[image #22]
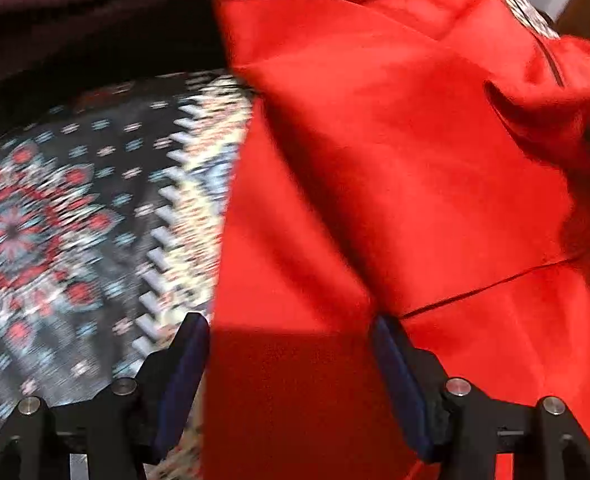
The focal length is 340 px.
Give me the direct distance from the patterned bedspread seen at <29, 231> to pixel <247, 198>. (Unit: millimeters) approx. 109 millimetres
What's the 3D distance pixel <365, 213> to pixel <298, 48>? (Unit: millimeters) approx. 95 millimetres
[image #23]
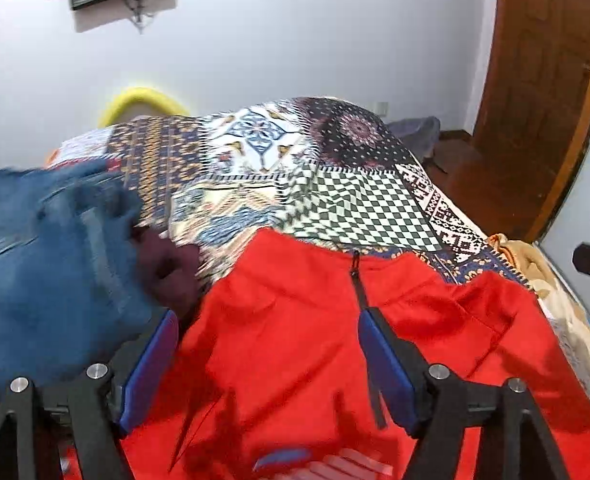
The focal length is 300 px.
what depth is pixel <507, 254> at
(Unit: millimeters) approx. 366 millimetres
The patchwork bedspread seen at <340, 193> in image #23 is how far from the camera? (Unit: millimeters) approx. 464 millimetres
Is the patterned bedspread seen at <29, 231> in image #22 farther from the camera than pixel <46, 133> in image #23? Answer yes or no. no
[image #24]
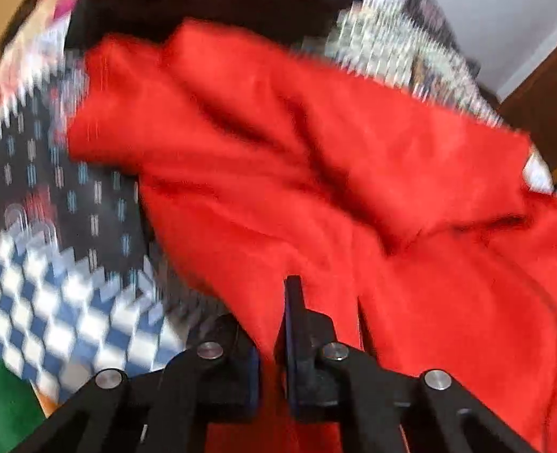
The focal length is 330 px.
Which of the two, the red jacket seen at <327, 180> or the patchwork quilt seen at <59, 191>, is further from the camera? the red jacket
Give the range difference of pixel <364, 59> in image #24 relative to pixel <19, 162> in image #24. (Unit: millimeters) approx. 202 millimetres
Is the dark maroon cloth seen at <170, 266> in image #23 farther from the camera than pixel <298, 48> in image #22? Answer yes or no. yes
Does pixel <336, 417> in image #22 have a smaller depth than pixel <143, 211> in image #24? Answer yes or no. yes
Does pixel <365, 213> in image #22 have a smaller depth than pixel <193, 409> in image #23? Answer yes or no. yes
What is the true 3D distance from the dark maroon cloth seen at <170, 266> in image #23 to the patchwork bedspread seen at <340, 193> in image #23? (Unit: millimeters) approx. 317 millimetres
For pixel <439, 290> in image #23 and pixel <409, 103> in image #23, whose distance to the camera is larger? pixel <409, 103> in image #23
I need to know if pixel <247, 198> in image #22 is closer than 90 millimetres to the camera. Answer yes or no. no
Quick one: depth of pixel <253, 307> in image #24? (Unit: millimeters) approx. 102 millimetres
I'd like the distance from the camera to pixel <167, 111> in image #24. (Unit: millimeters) approx. 191 millimetres
